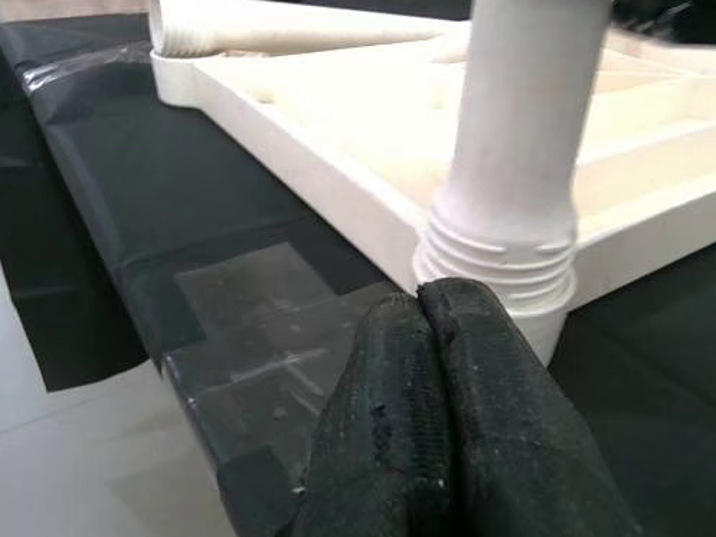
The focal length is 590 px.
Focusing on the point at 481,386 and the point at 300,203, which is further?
the point at 300,203

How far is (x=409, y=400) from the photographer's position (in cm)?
6.6

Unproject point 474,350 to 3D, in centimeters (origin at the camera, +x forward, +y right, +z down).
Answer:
(7.3, 1.5, 1.0)

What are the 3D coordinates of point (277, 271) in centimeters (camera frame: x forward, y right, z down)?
(25.7, -3.5, 0.1)

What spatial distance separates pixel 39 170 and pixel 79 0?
2.364ft

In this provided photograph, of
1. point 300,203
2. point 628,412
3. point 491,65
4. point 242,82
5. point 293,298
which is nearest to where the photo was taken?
point 491,65

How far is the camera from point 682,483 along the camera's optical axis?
0.169m

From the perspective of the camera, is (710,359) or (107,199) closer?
(710,359)

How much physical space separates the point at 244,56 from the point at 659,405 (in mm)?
342

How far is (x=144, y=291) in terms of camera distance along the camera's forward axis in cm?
24.7

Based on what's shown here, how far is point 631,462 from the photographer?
6.90 inches

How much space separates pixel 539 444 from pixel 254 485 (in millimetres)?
129

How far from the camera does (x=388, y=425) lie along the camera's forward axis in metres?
0.064

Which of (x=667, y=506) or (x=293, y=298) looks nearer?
(x=667, y=506)

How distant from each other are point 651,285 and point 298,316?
152 mm

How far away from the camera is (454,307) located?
8.4cm

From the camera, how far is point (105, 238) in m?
0.288

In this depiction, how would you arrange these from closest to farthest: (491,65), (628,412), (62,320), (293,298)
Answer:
(491,65), (628,412), (293,298), (62,320)

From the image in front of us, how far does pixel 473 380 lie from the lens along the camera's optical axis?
2.70 inches

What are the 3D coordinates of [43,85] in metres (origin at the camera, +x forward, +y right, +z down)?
(0.450, -0.240, -0.141)

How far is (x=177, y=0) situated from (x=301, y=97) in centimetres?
11.4

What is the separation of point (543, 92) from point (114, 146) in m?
0.294

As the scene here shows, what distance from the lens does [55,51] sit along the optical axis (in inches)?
20.50
